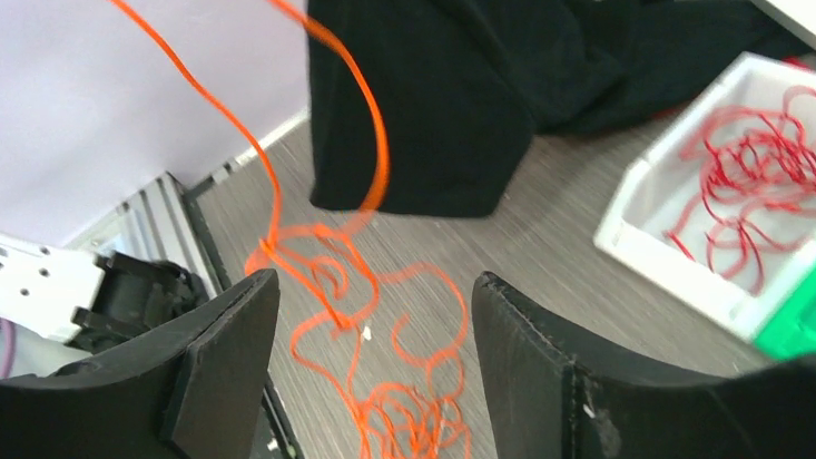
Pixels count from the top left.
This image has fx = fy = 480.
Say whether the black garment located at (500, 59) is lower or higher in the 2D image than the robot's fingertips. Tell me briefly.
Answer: The black garment located at (500, 59) is higher in the 2D image.
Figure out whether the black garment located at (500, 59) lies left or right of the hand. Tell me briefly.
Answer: Looks like right.
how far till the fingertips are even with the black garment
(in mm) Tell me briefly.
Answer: Approx. 205 mm.
